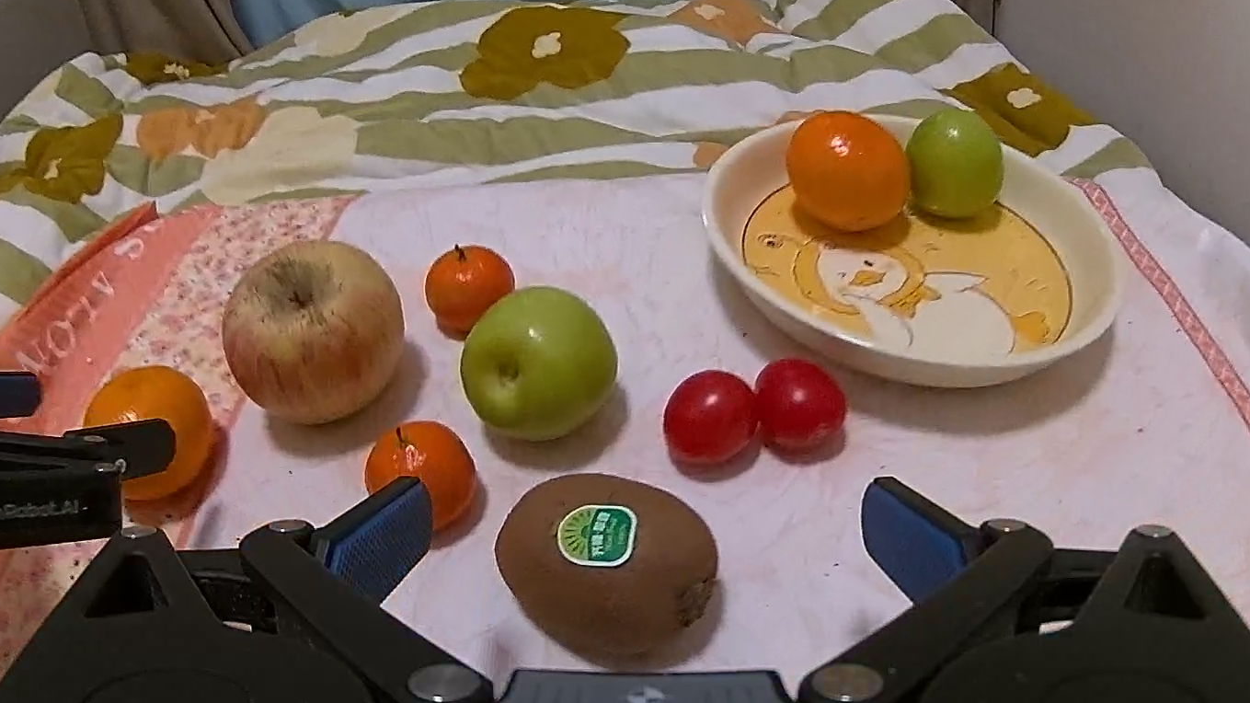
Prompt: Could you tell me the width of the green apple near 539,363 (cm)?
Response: That'd be about 5.3 centimeters.

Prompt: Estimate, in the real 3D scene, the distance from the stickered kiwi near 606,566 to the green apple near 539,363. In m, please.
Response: 0.076 meters or so.

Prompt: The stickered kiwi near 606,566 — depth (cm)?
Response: It's roughly 16.8 centimeters from the lens.

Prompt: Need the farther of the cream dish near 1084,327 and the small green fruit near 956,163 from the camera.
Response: The farther one is the small green fruit.

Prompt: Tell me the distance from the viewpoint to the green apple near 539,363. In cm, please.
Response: Roughly 22.1 centimeters.

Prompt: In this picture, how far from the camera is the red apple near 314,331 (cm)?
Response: It's 22.1 centimeters away.

